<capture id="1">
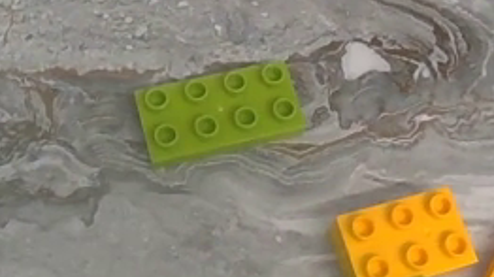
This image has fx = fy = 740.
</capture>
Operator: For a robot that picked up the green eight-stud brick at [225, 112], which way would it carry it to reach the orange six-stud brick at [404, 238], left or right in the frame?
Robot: right
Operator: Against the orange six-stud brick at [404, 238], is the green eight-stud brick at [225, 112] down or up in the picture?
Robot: up
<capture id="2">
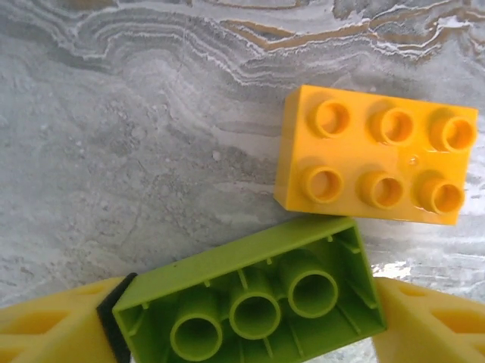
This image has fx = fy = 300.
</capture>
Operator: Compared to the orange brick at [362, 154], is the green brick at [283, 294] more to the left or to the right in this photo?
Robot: left
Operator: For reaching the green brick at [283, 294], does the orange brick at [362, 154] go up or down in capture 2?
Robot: down
